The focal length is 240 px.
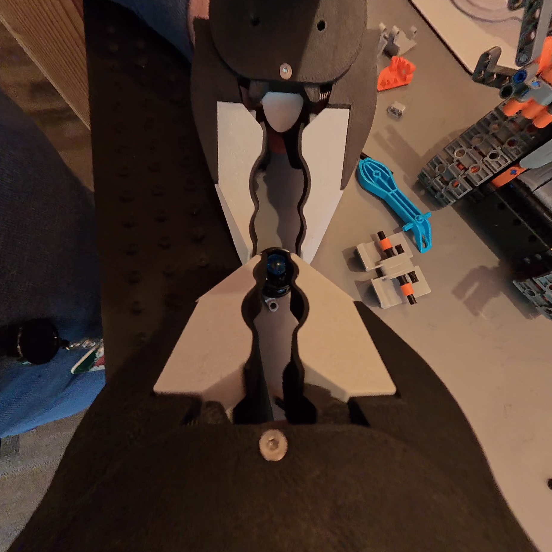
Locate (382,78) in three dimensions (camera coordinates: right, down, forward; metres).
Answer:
(0.110, -0.204, 0.251)

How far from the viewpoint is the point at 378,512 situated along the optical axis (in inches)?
1.60

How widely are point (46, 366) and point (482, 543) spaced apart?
0.798ft

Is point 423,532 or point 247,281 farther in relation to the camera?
point 247,281

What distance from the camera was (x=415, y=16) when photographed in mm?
283

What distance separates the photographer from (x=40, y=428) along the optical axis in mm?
1024

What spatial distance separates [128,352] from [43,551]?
131 mm

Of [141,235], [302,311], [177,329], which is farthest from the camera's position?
[141,235]

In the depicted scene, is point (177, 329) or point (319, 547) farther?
point (177, 329)

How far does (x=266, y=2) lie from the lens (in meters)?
0.109

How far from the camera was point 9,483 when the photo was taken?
3.235 ft

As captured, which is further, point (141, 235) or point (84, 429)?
point (141, 235)

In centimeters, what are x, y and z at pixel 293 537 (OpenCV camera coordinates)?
(0.3, 4.2, 3.8)

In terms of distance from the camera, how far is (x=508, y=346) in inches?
7.45

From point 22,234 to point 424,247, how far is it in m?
0.286

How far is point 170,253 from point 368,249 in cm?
15.2

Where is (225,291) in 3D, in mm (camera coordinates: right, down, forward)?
(-21, 6, 100)

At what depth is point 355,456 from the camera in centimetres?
4.7

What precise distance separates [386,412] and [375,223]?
0.182m

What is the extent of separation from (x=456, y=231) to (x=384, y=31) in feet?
0.714

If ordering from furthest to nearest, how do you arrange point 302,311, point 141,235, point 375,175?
point 375,175 > point 141,235 > point 302,311

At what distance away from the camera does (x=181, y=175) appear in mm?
189

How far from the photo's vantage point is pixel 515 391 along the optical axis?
7.11 inches
